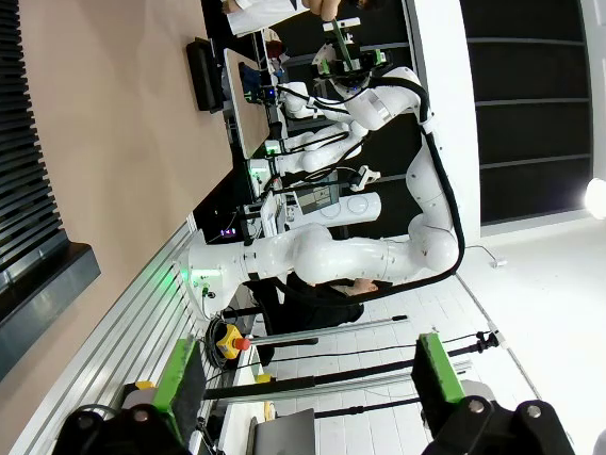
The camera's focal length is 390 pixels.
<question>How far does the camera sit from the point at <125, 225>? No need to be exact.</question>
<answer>0.5 m</answer>
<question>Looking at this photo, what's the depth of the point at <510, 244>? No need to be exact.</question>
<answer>4.9 m</answer>
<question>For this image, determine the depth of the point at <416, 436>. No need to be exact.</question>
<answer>2.7 m</answer>
